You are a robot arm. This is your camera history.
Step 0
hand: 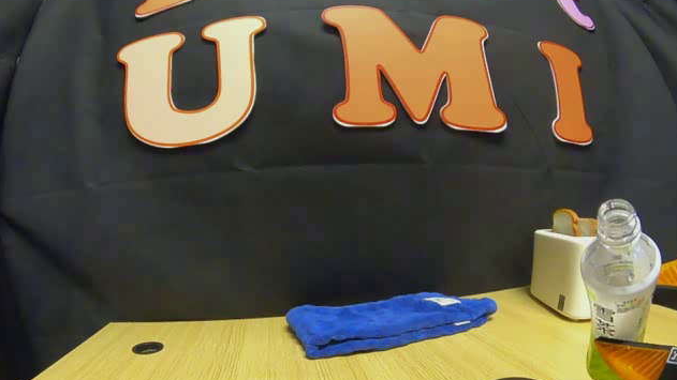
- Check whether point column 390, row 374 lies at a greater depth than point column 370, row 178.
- no
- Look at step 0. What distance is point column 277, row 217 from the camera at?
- 22.4 inches
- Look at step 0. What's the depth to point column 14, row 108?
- 18.9 inches
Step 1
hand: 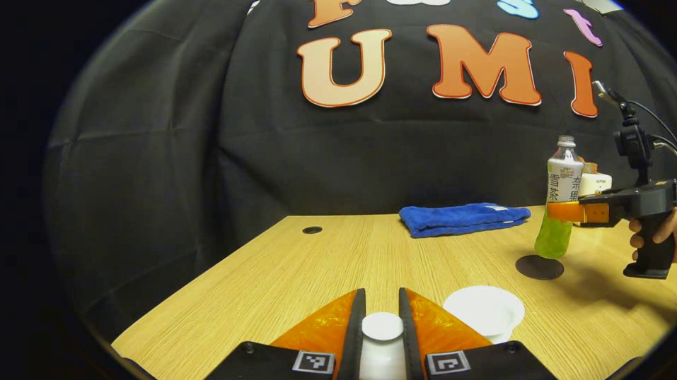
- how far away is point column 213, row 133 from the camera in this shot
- 25.9 inches
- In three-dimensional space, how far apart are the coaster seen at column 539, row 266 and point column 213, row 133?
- 36.6 inches
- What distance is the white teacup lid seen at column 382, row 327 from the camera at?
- 3.7 inches
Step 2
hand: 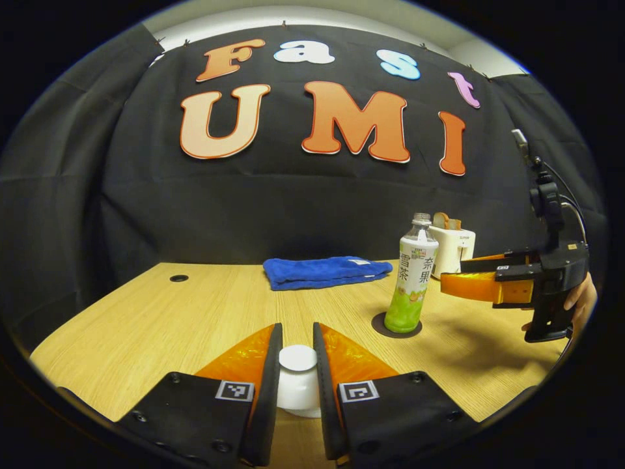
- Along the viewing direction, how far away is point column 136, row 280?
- 15.6 inches
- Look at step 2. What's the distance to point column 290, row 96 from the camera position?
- 20.3 inches
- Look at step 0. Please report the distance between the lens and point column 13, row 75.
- 18.8 inches
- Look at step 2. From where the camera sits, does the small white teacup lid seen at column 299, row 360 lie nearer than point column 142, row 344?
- yes
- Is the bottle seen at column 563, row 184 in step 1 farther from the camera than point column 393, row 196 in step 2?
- no
